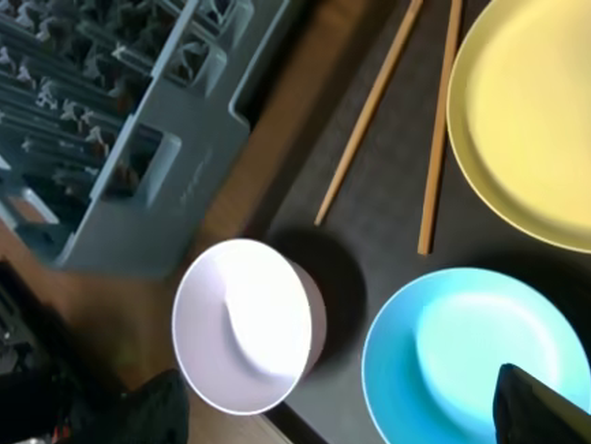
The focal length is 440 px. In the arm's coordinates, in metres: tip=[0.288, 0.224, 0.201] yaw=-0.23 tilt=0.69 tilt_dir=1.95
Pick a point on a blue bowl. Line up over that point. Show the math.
Blue bowl: at (459, 355)
Where the gripper would land: (473, 336)
Offset right in the picture ≈ -0.008 m
Offset up in the picture ≈ -0.012 m
Picture right, in the arm's axes = (cos(yaw), sin(yaw)) = (cos(-0.23), sin(-0.23)) = (0.974, -0.228)
Picture up, in the arm's axes = (-sin(yaw), cos(yaw)) = (0.228, 0.974)
Move = offset right · picture right + offset up · picture up = -0.008 · (0.974, -0.228) + (-0.012) · (0.228, 0.974) = (-0.011, -0.010) m
Target = tip + move = (0.288, 0.224) + (-0.011, -0.010) = (0.277, 0.214) m
Length of the move = √((-0.011)² + (-0.010)²) = 0.015 m
Lined up already (within 0.02 m)? 0.015 < 0.02, so yes
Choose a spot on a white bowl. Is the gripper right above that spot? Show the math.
White bowl: at (247, 324)
Where the gripper would land: (473, 336)
Offset right in the picture ≈ -0.175 m
Offset up in the picture ≈ 0.002 m
Picture right, in the arm's axes = (cos(yaw), sin(yaw)) = (cos(-0.23), sin(-0.23)) = (0.974, -0.228)
Picture up, in the arm's axes = (-sin(yaw), cos(yaw)) = (0.228, 0.974)
Move = offset right · picture right + offset up · picture up = -0.175 · (0.974, -0.228) + 0.002 · (0.228, 0.974) = (-0.170, 0.042) m
Target = tip + move = (0.288, 0.224) + (-0.170, 0.042) = (0.118, 0.266) m
Length of the move = √((-0.170)² + 0.042²) = 0.175 m
Lined up (within 0.02 m)? 0.175 ≥ 0.02, so no
